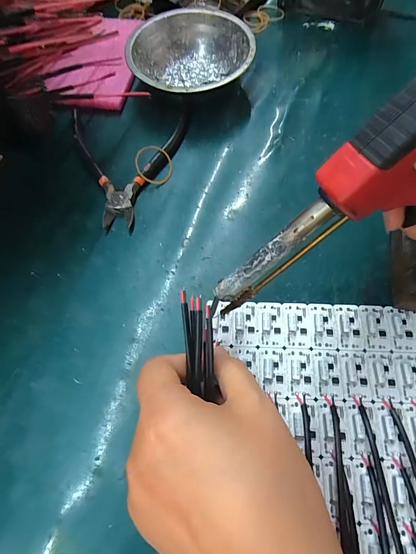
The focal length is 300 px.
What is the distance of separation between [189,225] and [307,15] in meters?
0.334

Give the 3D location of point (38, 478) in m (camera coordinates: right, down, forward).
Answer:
(-0.112, 0.133, 0.198)

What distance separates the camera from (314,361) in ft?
0.721

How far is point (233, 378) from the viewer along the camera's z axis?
166mm

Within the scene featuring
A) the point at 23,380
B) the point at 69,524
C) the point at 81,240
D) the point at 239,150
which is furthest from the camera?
the point at 239,150

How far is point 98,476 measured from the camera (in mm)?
197

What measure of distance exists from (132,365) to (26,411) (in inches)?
3.13

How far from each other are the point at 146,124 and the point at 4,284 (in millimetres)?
209

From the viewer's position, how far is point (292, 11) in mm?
378

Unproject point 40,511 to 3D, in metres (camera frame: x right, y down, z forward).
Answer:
(-0.107, 0.150, 0.191)

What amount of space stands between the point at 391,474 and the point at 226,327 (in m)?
0.141

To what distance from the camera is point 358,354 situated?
0.726 feet

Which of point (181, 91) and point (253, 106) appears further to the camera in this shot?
point (253, 106)

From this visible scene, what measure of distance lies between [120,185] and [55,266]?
9.4 cm

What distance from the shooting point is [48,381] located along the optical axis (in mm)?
222

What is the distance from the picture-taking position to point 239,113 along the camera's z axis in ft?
1.040

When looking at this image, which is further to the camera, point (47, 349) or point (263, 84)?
point (263, 84)

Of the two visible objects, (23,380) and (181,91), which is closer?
(23,380)

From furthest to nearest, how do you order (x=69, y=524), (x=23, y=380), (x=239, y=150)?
(x=239, y=150) > (x=23, y=380) > (x=69, y=524)

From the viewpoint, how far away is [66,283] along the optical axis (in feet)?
0.817

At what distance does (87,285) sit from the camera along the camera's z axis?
0.248 meters

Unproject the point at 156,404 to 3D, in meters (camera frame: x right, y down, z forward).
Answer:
(-0.024, 0.059, 0.139)

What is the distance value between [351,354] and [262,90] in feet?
0.928
